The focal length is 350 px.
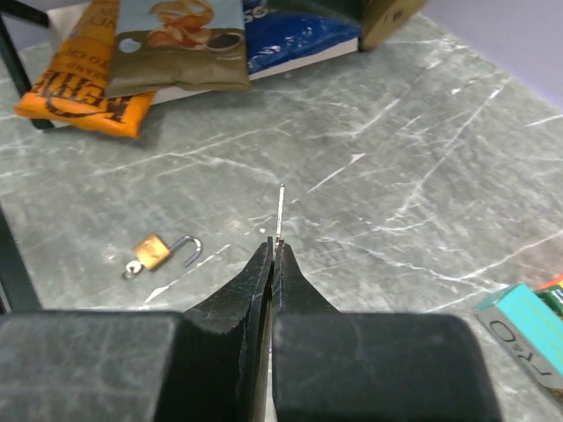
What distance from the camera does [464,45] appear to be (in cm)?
55.4

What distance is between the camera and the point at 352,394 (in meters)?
0.03

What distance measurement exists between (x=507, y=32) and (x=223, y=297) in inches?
23.78

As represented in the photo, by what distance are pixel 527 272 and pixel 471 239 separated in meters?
0.07

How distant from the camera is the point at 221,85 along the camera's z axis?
46.9 centimetres

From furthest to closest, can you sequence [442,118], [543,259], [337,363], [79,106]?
[442,118] > [79,106] > [543,259] > [337,363]

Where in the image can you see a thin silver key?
(281, 209)

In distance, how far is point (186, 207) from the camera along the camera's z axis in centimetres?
44.0

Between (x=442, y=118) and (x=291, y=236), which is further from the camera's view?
(x=442, y=118)

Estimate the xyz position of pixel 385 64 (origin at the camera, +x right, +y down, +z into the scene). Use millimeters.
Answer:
(153, -227, 539)

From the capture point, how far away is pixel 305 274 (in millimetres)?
399

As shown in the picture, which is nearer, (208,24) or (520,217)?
(520,217)

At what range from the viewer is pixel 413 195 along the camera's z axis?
44.0 cm

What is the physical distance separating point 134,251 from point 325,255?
229 millimetres

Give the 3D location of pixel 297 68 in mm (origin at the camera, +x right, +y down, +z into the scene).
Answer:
(15, -221, 539)

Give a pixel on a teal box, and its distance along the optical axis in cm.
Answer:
(519, 330), 32.2 cm

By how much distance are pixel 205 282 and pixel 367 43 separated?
296 mm

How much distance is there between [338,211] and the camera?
0.43 metres

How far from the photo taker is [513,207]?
0.43m
